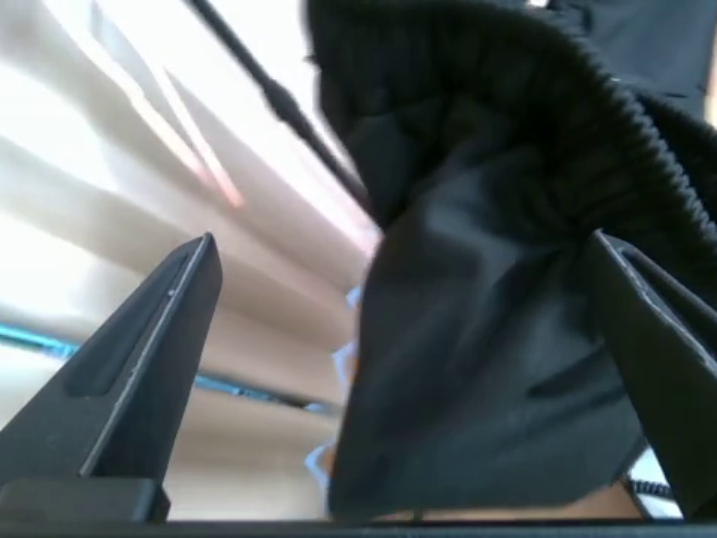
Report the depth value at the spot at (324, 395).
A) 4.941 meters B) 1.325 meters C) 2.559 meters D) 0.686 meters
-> B
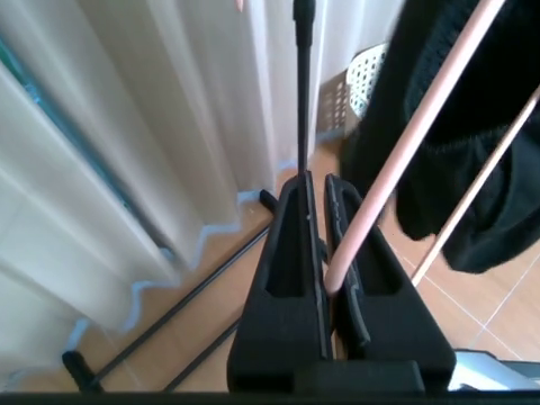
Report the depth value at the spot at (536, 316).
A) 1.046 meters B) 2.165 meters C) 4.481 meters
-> A
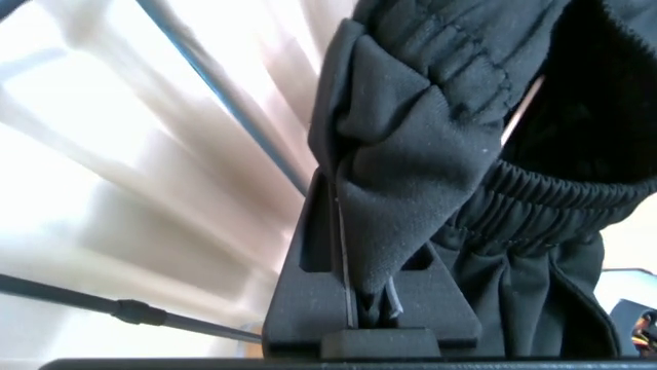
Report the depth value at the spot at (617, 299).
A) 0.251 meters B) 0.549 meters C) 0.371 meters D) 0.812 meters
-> D
